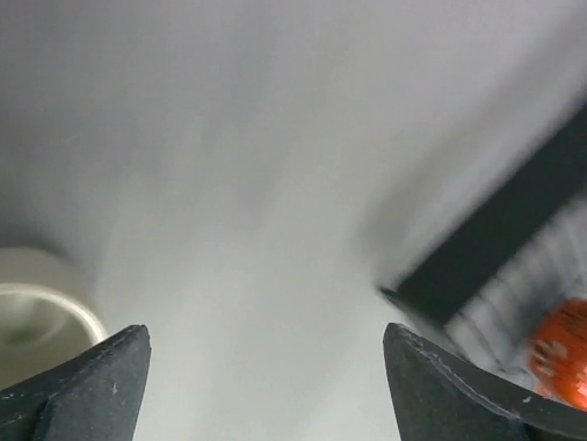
Distance, please: fingertips to the dish rack at (543, 217).
about 177 mm
